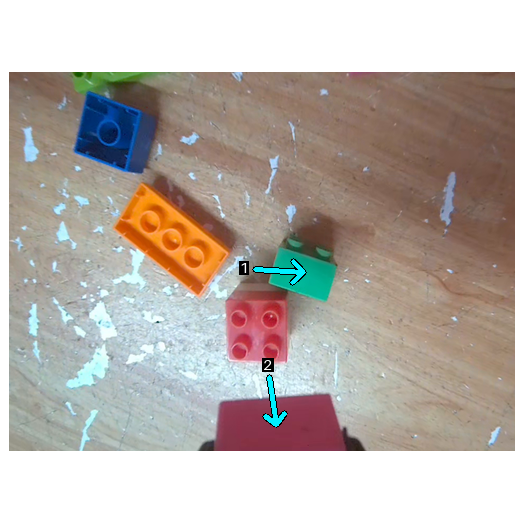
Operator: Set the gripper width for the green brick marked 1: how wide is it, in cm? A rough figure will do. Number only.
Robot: 3
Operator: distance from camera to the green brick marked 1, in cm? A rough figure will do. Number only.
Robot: 19
